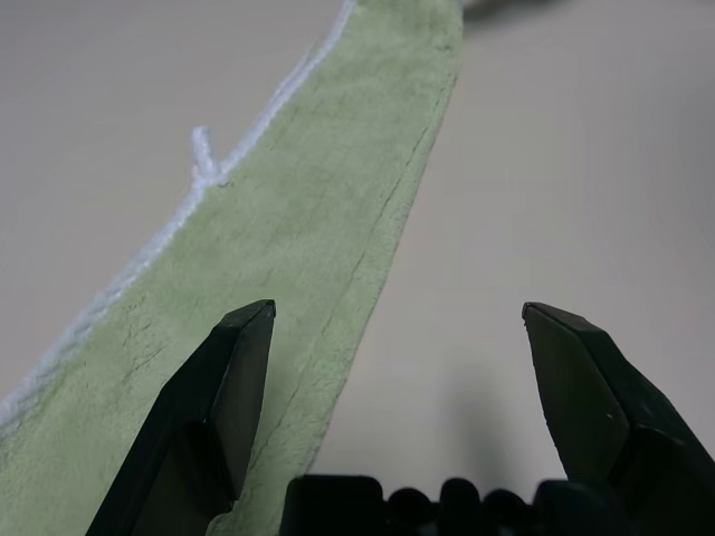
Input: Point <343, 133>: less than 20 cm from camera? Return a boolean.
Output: false
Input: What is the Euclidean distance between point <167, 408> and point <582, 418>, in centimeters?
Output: 8 cm
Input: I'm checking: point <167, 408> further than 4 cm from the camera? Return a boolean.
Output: true
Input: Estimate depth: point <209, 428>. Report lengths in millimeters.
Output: 75 mm
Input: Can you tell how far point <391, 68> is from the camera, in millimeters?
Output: 343 mm
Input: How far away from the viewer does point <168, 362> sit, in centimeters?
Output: 20 cm
